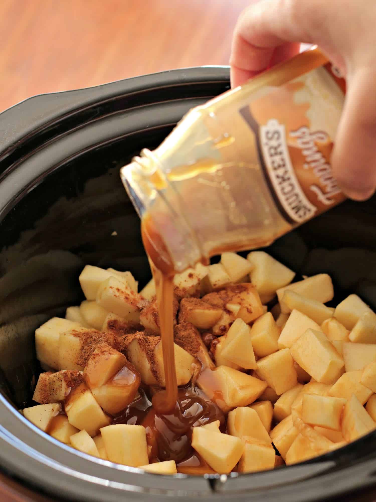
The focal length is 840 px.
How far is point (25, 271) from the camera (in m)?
0.386
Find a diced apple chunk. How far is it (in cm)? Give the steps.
Pixel: (230, 387)
Edge pixels: (197, 381), (261, 392)
Size in pixels = sqrt((261 - 197)^2 + (392 - 381)^2) = 65 px
Real size: about 3.0 cm
Depth = focal length * real size / size in pixels = 840 * 3.0 / 65 = 38.8 cm
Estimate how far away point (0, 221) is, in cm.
36.1
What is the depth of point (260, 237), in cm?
28.8
